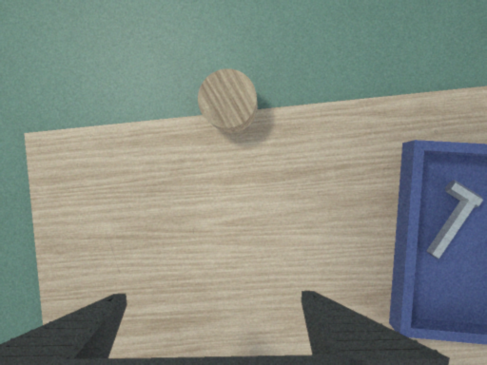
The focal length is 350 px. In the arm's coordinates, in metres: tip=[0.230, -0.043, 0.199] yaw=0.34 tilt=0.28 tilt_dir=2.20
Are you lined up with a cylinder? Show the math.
Cylinder: pixel (228, 100)
Where the gripper would land: (236, 245)
Offset right in the picture ≈ -0.002 m
Offset up in the picture ≈ 0.095 m
Picture right, in the arm's axes = (cos(yaw), sin(yaw)) = (cos(0.34), sin(0.34)) = (0.943, 0.333)
Picture up, in the arm's axes = (-sin(yaw), cos(yaw)) = (-0.333, 0.943)
Move = offset right × picture right + offset up × picture up = -0.002 × (0.943, 0.333) + 0.095 × (-0.333, 0.943) = (-0.034, 0.089) m
Target = tip + move = (0.230, -0.043) + (-0.034, 0.089) = (0.196, 0.046) m
Distance to move = √((-0.034)² + 0.089²) = 0.095 m
Lined up (within 0.02 m)? 0.095 ≥ 0.02, so no
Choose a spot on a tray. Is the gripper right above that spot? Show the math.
Tray: pixel (461, 262)
Where the gripper would land: (236, 245)
Offset right in the picture ≈ 0.148 m
Offset up in the picture ≈ -0.010 m
Picture right, in the arm's axes = (cos(yaw), sin(yaw)) = (cos(0.34), sin(0.34)) = (0.943, 0.333)
Picture up, in the arm's axes = (-sin(yaw), cos(yaw)) = (-0.333, 0.943)
Move = offset right × picture right + offset up × picture up = 0.148 × (0.943, 0.333) + (-0.010) × (-0.333, 0.943) = (0.143, 0.040) m
Target = tip + move = (0.230, -0.043) + (0.143, 0.040) = (0.373, -0.003) m
Distance to move = √(0.143² + 0.040²) = 0.148 m
Lined up (within 0.02 m)? 0.148 ≥ 0.02, so no
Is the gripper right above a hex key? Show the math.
Hex key: pixel (456, 217)
Where the gripper would land: (236, 245)
Offset right in the picture ≈ 0.140 m
Offset up in the picture ≈ 0.021 m
Picture right, in the arm's axes = (cos(yaw), sin(yaw)) = (cos(0.34), sin(0.34)) = (0.943, 0.333)
Picture up, in the arm's axes = (-sin(yaw), cos(yaw)) = (-0.333, 0.943)
Move = offset right × picture right + offset up × picture up = 0.140 × (0.943, 0.333) + 0.021 × (-0.333, 0.943) = (0.125, 0.066) m
Target = tip + move = (0.230, -0.043) + (0.125, 0.066) = (0.355, 0.023) m
Distance to move = √(0.125² + 0.066²) = 0.141 m
Lined up (within 0.02 m)? 0.141 ≥ 0.02, so no
